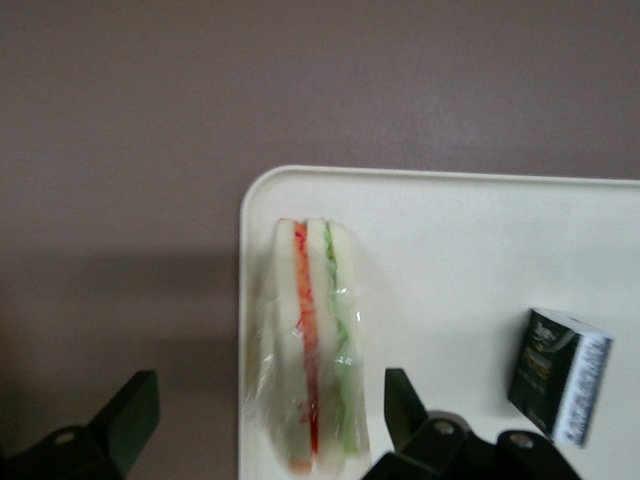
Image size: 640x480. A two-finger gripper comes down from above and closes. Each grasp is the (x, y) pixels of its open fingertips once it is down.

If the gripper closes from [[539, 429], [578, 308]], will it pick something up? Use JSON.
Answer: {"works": true}

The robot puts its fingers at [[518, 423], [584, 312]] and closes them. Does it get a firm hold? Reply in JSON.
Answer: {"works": true}

